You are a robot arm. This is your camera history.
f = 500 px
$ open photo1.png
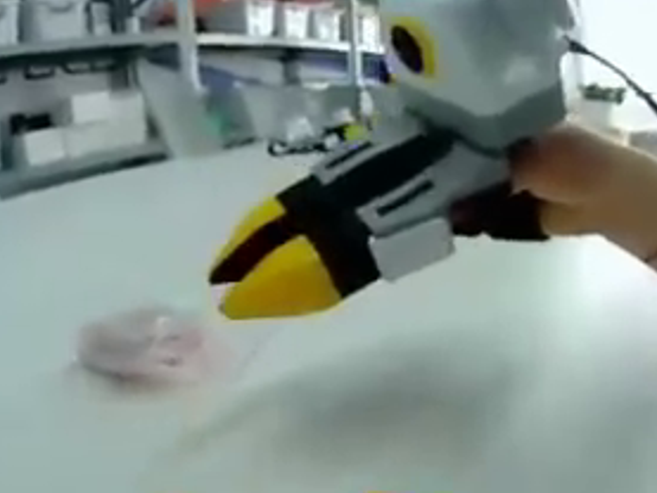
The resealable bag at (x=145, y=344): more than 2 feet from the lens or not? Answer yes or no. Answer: No
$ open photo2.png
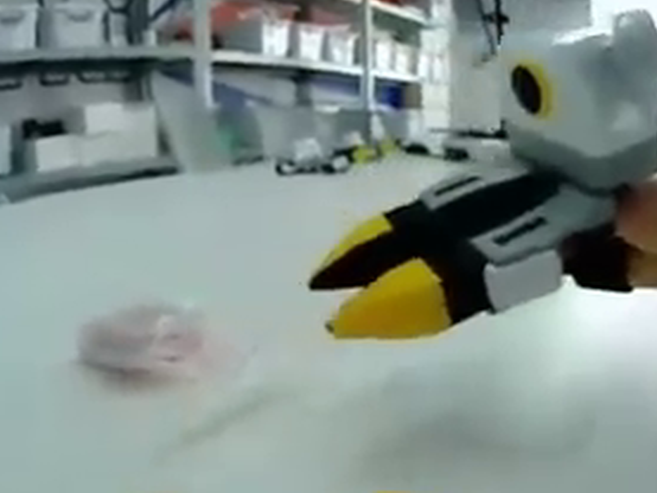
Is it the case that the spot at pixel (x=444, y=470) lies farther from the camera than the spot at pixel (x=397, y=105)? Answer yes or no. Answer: No
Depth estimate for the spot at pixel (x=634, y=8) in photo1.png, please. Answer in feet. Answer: About 13.0 feet
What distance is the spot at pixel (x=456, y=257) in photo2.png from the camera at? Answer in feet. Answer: About 0.7 feet
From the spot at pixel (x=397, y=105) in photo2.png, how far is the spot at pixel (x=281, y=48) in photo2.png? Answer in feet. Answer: About 5.1 feet
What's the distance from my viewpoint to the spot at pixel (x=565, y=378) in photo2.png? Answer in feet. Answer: About 0.9 feet
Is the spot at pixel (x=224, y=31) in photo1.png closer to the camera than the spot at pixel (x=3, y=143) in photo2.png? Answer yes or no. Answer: No
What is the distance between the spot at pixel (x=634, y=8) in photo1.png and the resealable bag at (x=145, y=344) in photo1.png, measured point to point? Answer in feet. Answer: About 17.9 feet
